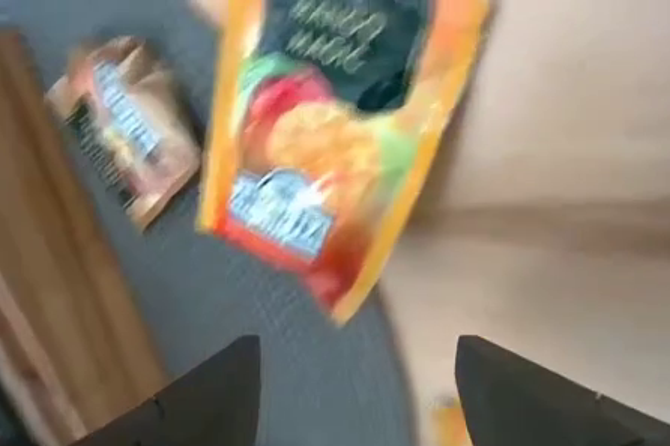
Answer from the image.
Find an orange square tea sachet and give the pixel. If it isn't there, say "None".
[329, 143]
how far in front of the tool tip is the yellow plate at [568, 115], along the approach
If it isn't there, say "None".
None
